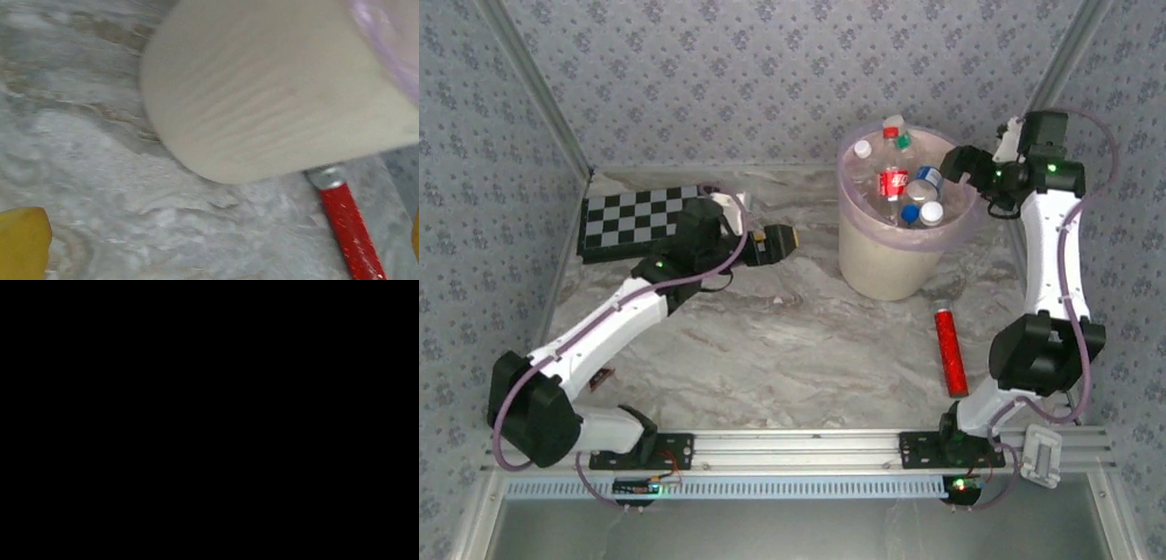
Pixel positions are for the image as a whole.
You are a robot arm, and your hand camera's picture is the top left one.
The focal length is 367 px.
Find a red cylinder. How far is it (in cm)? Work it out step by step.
Position in the image: (354, 247)
Endpoints: (339, 247), (369, 234)
Span in pixels = sqrt((369 - 339)**2 + (247 - 234)**2) = 33 px
True span ~ 4.2 cm
Depth = focal length * true span / span in pixels = 367 * 4.2 / 33 = 46.7 cm
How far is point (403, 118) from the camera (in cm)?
22.5
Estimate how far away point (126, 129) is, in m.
0.36
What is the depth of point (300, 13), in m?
0.22
